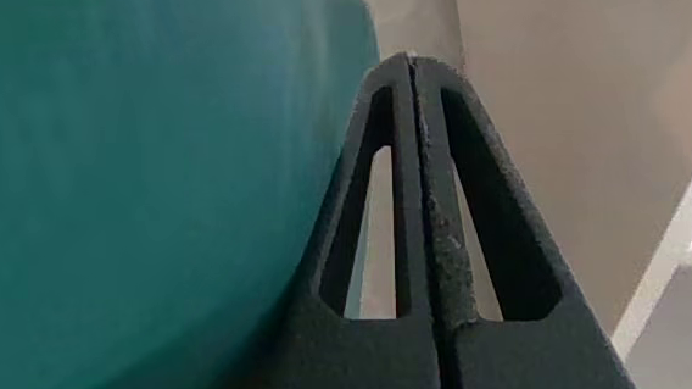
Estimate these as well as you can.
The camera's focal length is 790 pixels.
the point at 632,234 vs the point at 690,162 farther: point at 632,234
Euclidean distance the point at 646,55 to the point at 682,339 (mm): 418
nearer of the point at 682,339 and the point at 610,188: point at 610,188
